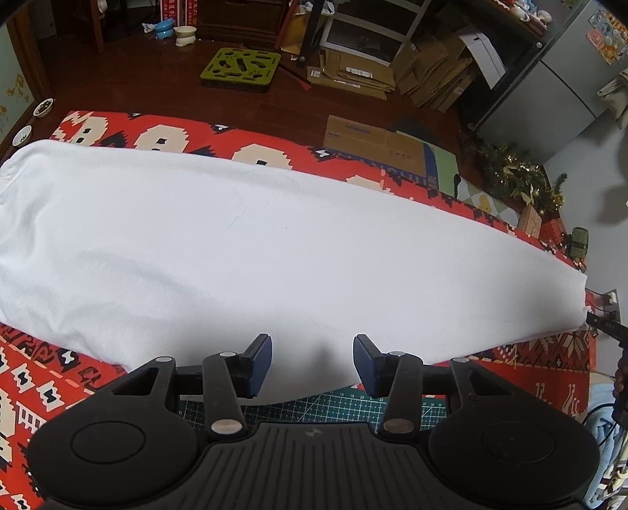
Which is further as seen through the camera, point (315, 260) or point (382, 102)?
point (382, 102)

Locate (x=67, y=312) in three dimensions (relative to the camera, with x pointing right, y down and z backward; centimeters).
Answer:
(-21.8, 3.6, -18.7)

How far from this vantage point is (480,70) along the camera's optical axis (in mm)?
999

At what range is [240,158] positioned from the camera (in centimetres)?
30.7

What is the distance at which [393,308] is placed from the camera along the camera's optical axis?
0.920 feet

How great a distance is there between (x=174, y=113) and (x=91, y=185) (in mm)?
933

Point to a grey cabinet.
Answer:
(550, 90)

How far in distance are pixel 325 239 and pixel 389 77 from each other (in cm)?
142.8

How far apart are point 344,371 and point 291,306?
0.076m

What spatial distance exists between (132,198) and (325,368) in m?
0.248

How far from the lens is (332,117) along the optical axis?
1088 mm

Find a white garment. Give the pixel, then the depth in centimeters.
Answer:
(255, 251), 26.5 centimeters

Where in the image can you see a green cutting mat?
[338, 406]

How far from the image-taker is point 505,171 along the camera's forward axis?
3.866 ft

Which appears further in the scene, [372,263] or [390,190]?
[390,190]

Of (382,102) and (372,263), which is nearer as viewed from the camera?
(372,263)

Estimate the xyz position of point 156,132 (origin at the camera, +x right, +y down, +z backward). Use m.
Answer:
(-0.196, -0.173, -0.293)

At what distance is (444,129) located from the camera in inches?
50.13

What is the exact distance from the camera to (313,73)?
46.03 inches

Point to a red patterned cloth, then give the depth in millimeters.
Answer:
[165, 135], 295 millimeters

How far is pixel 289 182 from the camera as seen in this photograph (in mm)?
295
